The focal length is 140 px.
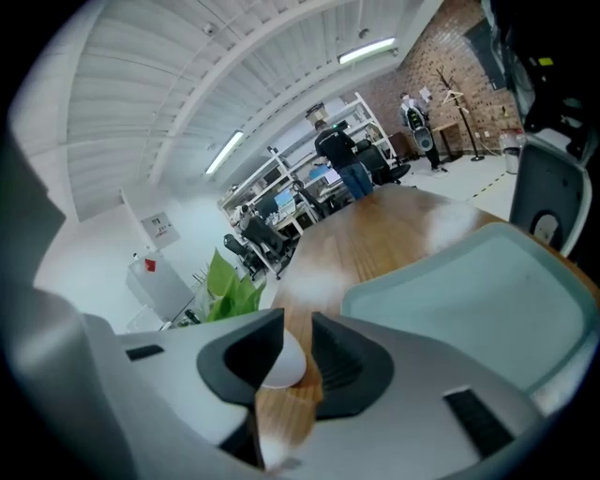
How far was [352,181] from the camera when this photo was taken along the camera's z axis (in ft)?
6.16

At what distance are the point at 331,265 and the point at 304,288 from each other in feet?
0.33

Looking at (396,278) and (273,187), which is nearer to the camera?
(396,278)

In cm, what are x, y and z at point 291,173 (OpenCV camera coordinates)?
(-18.1, -131.5, 275.8)

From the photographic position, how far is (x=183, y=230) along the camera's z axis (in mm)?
2255

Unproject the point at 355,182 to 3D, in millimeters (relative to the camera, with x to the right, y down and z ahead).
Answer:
(803, -799, 1881)

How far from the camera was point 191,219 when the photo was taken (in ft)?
8.23

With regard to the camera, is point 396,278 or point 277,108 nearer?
point 396,278

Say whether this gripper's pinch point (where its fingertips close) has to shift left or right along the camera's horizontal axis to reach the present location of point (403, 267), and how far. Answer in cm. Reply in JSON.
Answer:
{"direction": "right", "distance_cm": 19.1}

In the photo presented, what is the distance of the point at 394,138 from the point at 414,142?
73.9 cm

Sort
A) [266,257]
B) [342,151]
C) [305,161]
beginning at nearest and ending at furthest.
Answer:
[342,151] < [266,257] < [305,161]

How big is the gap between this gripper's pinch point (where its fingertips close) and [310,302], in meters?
0.23

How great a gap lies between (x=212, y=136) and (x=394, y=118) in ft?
17.56

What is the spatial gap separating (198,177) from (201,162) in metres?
0.56

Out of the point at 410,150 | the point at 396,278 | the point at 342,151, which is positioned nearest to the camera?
the point at 396,278

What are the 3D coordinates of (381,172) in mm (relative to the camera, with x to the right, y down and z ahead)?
(1237, -990, 1876)

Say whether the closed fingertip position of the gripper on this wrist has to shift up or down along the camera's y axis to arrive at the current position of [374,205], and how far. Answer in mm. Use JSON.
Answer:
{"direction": "up", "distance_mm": 191}

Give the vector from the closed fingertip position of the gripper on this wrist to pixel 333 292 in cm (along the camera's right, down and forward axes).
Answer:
(8.3, 7.0, 19.9)

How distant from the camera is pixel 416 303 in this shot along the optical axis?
0.17 m

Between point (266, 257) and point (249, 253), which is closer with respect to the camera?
point (266, 257)

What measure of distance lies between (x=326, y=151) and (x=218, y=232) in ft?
9.23

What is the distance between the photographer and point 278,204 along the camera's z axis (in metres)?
2.47

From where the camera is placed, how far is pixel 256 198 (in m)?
3.10

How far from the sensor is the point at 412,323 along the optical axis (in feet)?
0.48

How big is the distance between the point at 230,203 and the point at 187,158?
1544 mm

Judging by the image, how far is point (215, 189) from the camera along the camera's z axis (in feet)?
11.54

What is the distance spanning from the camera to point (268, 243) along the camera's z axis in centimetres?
202.8
